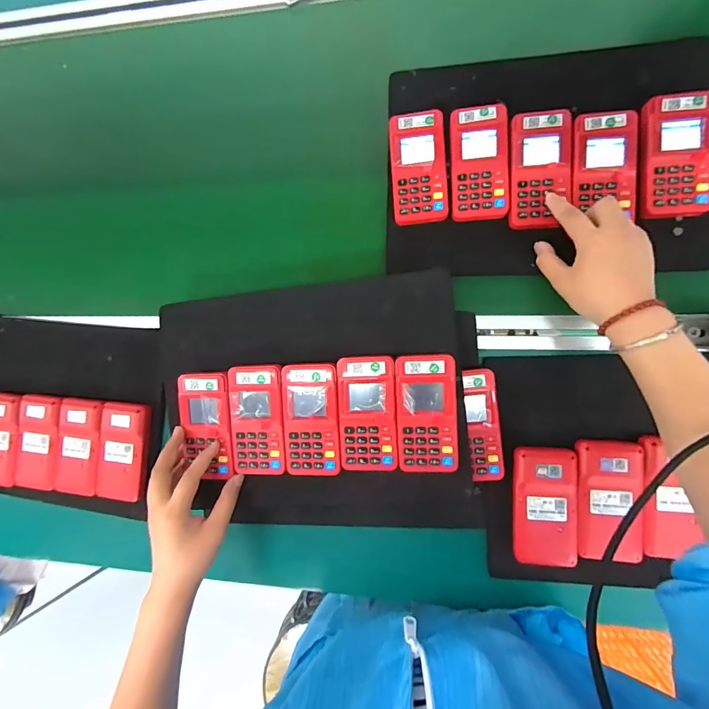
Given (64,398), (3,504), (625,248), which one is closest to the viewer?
(625,248)

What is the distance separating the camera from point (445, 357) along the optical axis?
384 millimetres

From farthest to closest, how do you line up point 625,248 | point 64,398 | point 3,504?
point 3,504
point 64,398
point 625,248

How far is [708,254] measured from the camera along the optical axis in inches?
15.73

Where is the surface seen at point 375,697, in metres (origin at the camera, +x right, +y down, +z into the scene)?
(0.015, 0.234, 0.254)

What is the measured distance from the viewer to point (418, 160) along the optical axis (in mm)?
429

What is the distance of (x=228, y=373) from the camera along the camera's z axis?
0.419m

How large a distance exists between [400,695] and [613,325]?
0.346 metres

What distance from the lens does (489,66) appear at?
1.405 feet

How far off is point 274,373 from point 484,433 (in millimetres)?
239

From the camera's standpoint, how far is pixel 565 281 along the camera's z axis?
0.381 meters

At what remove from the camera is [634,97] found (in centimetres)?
42.1

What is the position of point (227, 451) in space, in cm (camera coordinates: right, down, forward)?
(-14.5, 11.1, 42.4)

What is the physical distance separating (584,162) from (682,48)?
0.506 feet

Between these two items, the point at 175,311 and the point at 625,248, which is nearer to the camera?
the point at 625,248

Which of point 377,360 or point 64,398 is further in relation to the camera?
point 64,398

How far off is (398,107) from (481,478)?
0.447 meters

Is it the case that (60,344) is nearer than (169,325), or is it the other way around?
(169,325)

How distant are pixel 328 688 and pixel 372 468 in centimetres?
18.1

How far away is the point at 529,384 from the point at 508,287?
0.114 meters

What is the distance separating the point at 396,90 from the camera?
45.1 cm

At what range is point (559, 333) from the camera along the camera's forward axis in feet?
1.407

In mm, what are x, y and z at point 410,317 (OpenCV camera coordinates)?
(61, -41, 405)
